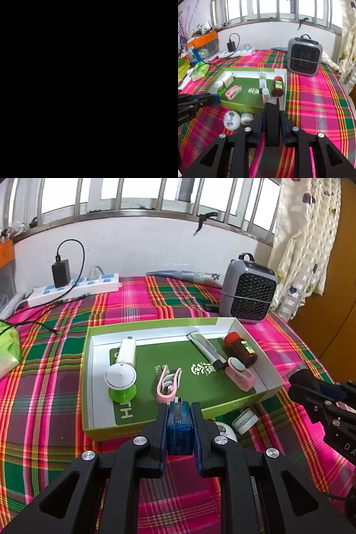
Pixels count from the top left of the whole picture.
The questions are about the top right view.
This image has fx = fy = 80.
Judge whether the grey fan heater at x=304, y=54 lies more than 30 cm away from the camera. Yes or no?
no

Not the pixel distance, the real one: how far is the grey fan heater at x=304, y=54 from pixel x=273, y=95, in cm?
16.2 cm

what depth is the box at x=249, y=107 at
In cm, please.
16.8 cm

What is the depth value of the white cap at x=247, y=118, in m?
0.157 m

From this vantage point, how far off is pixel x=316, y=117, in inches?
6.6 in

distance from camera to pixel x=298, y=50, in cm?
22.8 cm

